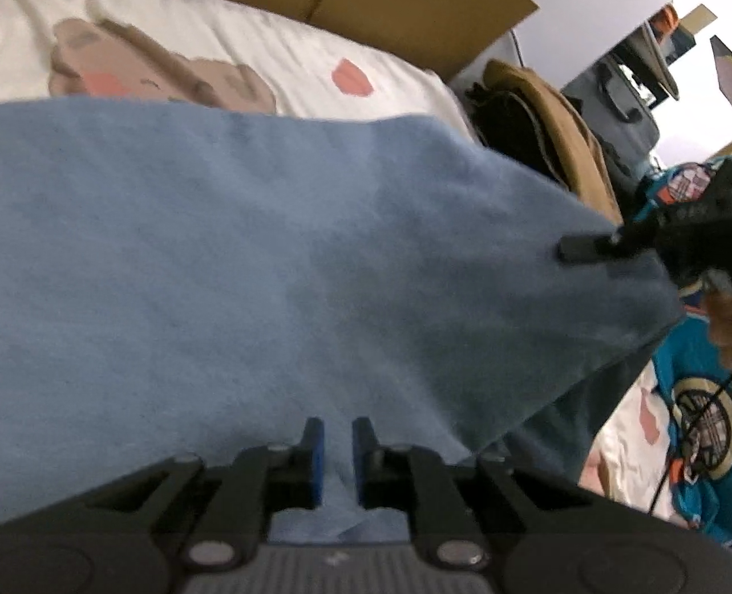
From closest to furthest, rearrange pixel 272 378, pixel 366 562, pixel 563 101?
pixel 366 562 → pixel 272 378 → pixel 563 101

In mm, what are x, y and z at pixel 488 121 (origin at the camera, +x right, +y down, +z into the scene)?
(150, -213, 466)

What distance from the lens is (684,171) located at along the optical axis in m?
0.486

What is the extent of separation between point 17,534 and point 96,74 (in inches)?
10.09

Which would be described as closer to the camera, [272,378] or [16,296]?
[16,296]

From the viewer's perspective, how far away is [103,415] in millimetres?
127

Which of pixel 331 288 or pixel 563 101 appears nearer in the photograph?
pixel 331 288

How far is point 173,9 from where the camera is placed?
276 millimetres

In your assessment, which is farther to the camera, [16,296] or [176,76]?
[176,76]

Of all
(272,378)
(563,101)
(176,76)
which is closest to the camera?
(272,378)

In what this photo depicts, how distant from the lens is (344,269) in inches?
8.89

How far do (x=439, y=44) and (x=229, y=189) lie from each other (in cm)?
40.1

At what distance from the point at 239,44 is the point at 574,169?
343 mm

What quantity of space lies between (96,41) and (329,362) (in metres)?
0.271

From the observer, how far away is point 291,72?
309 millimetres

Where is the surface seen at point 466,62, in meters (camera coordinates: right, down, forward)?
(0.136, -0.309, 0.484)

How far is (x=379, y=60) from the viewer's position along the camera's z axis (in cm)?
42.6

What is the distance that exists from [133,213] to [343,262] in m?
0.112

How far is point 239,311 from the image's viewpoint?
179 millimetres

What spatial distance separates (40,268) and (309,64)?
0.966ft

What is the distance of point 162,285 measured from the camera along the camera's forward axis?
6.44 inches

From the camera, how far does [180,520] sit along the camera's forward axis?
2.69 inches

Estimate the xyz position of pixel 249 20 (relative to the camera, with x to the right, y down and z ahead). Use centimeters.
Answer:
(-10.6, -26.7, 32.9)
